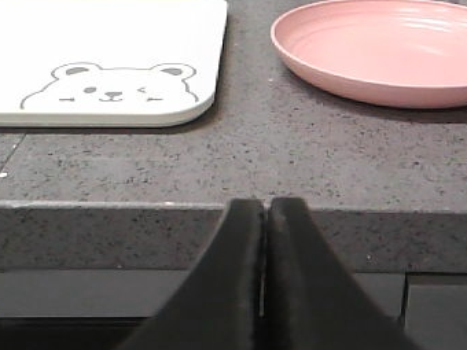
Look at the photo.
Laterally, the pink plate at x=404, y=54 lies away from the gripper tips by 11.2 cm right.
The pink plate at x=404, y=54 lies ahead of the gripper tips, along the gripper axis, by 40.1 cm.
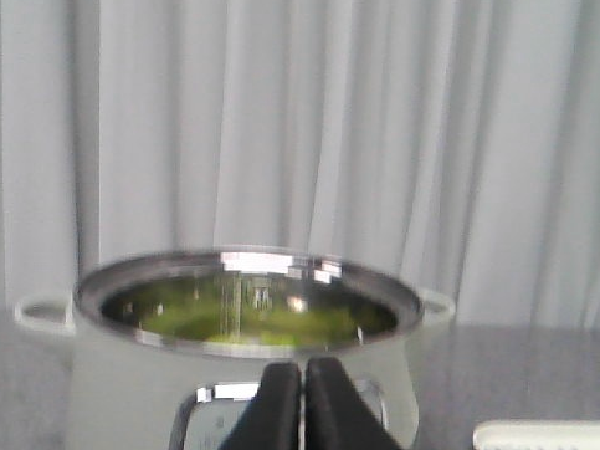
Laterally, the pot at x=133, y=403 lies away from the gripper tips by 8.4 cm left.
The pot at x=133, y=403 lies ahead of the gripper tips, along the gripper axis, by 17.4 cm.
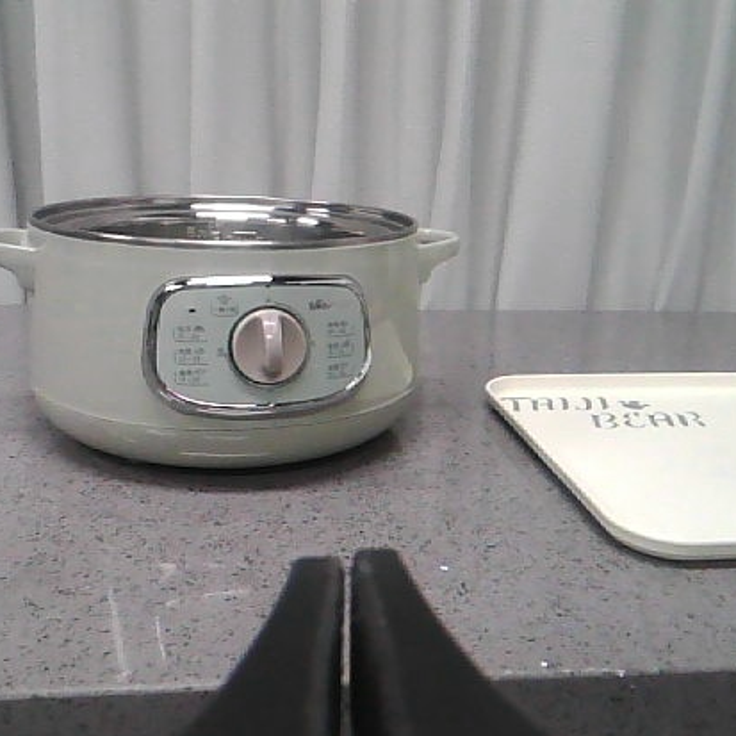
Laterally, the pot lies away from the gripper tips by 4.6 cm left.
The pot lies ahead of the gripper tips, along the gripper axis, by 32.0 cm.
